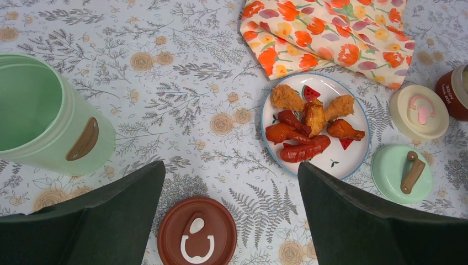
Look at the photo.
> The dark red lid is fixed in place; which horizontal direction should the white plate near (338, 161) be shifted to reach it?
left
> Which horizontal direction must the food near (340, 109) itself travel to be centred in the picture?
left
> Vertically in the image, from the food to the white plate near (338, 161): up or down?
down
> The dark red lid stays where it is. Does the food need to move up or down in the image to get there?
down
